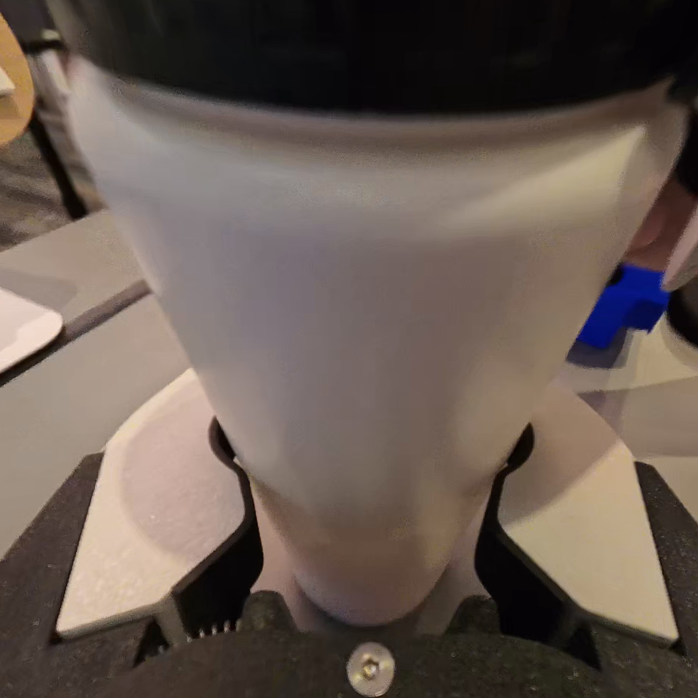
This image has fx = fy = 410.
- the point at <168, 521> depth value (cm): 7.1
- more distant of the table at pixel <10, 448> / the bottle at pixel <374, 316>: table
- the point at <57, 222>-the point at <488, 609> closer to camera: point at <488, 609>
